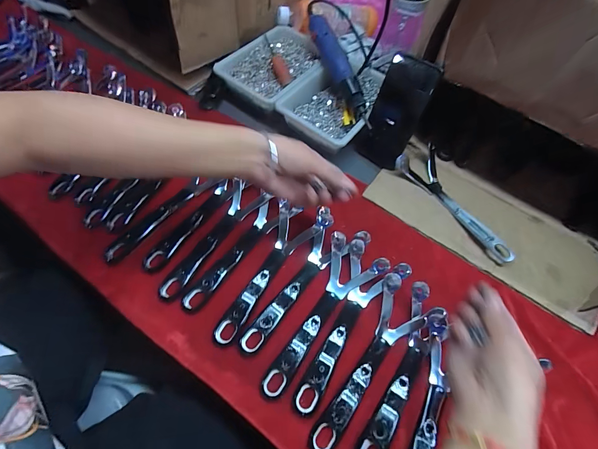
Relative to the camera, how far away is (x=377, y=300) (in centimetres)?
42.2

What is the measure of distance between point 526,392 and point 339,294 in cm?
22.4

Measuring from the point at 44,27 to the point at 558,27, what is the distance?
89.6cm

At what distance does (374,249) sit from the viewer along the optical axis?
475 mm

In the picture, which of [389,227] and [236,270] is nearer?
[236,270]

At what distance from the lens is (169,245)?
44.0 cm

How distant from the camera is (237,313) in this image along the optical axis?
406 mm

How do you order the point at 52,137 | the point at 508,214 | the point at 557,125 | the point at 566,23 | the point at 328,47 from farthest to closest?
the point at 328,47 → the point at 508,214 → the point at 557,125 → the point at 566,23 → the point at 52,137

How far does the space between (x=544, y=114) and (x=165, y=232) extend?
53.3 centimetres

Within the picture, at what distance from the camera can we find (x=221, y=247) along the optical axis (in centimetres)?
44.7

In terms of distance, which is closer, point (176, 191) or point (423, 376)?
point (423, 376)

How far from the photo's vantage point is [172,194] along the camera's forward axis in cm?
48.5

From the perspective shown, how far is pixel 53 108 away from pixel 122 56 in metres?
0.484

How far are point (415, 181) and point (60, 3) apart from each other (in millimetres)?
860

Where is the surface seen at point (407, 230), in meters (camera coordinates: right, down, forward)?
(0.170, 0.009, 0.484)

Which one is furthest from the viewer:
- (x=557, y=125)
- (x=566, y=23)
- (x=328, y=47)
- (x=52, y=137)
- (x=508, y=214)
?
(x=328, y=47)

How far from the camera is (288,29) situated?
64.9 centimetres

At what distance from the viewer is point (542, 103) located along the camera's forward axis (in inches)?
15.19

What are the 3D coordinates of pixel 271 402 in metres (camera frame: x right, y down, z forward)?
(-0.032, 0.209, 0.365)

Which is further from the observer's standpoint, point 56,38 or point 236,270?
point 56,38

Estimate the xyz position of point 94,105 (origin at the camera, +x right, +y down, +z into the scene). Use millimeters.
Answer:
(-197, -114, 298)

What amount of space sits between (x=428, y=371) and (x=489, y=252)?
0.669ft

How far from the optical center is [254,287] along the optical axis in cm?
41.8
